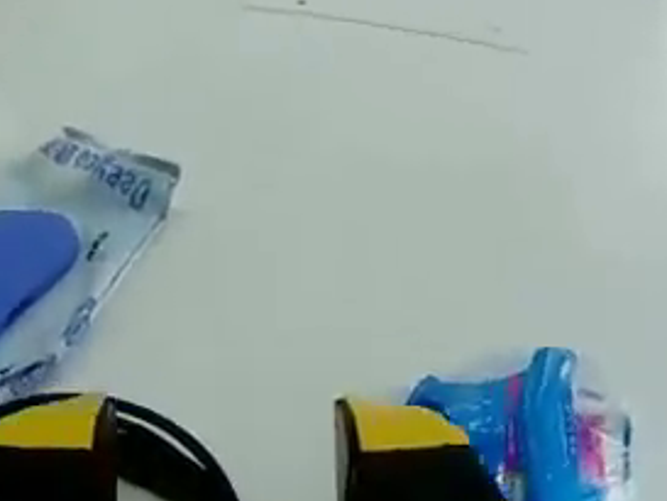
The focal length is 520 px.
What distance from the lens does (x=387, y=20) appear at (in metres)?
0.459

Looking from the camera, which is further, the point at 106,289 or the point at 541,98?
the point at 541,98

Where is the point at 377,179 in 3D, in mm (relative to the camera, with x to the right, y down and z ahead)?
(26, -41, 300)

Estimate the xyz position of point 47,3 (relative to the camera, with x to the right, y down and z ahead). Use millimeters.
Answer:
(-333, -292, 493)

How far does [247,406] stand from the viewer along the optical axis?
0.200 m

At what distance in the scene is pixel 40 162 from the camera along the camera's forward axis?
27.0 centimetres

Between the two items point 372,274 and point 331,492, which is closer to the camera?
point 331,492

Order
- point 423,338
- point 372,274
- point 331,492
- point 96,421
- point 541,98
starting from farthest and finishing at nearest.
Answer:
1. point 541,98
2. point 372,274
3. point 423,338
4. point 331,492
5. point 96,421

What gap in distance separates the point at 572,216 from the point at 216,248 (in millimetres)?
207

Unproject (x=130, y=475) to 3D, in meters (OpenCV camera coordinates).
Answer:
(-0.072, 0.088, 0.173)

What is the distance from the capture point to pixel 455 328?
0.764 feet

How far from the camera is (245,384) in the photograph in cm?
20.7

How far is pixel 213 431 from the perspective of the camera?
0.191 m

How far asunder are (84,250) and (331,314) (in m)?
0.125

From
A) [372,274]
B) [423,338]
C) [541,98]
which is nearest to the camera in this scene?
[423,338]

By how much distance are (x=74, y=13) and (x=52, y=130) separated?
245 mm

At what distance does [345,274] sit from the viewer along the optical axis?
0.250m

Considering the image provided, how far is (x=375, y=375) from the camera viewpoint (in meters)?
0.214

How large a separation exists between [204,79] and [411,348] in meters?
0.262

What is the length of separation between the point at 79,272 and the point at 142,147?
0.370ft

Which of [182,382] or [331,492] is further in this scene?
[182,382]

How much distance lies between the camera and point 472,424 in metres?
0.181

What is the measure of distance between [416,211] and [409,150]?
55 millimetres
